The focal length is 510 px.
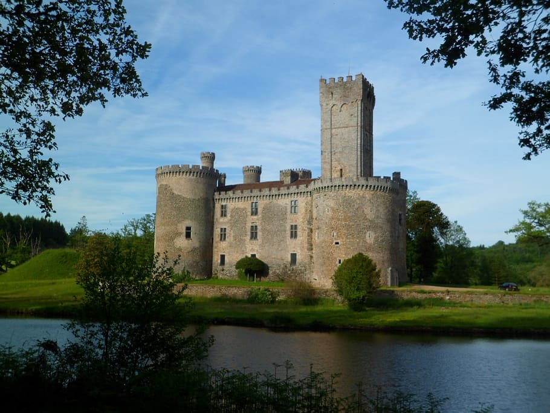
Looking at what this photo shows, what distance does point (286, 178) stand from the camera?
4894cm

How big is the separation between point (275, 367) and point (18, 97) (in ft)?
35.8

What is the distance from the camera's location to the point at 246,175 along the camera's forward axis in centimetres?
5459

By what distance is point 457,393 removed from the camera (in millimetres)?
16000

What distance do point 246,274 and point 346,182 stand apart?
12.7 m

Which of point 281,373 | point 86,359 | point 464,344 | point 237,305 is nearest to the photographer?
point 86,359

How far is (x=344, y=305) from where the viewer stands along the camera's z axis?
35.2 m

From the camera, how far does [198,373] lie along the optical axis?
10867mm

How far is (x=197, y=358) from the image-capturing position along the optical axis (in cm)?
1148

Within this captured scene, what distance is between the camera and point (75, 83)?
11750 millimetres

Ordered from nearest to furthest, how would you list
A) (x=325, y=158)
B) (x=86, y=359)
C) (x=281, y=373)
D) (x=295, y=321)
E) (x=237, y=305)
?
(x=86, y=359), (x=281, y=373), (x=295, y=321), (x=237, y=305), (x=325, y=158)

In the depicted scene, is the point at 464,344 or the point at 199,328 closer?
the point at 199,328

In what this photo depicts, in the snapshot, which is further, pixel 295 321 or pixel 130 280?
pixel 295 321

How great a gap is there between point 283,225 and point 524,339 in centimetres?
2457

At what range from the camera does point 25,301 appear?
124 ft

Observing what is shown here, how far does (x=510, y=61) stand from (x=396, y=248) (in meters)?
32.5

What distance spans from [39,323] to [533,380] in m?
24.7

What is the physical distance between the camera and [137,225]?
249 feet

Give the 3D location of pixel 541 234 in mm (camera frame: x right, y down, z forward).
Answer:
(26091, 2778, 49906)

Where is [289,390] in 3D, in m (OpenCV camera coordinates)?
(0.31, 3.97, 10.98)

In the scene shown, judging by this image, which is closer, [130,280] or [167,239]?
[130,280]

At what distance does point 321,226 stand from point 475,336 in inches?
702

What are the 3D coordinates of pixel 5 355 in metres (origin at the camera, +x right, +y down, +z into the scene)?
(-6.40, 3.54, 12.10)
